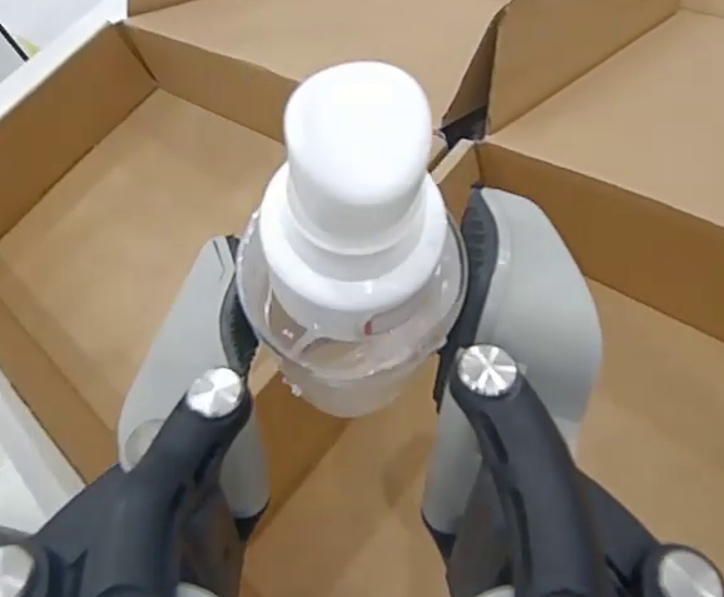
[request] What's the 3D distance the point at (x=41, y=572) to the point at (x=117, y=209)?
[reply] The estimated distance from the point at (x=117, y=209) to the point at (x=41, y=572) is 389 millimeters.
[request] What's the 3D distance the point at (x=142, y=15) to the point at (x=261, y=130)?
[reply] The estimated distance from the point at (x=261, y=130) to the point at (x=142, y=15) is 141 millimeters.
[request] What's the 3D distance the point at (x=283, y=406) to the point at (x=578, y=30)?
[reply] The estimated distance from the point at (x=578, y=30) to the point at (x=283, y=406) is 224 millimeters.
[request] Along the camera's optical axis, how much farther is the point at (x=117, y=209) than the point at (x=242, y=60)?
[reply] Taking the point at (x=242, y=60) as the reference, the point at (x=117, y=209) is farther away by 71 millimeters.
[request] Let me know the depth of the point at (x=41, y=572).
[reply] Along the camera's viewing axis, the point at (x=41, y=572) is 73 millimeters out.
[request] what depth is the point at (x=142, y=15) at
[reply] From the viewpoint of this photo, the point at (x=142, y=15) is 435 millimeters away.
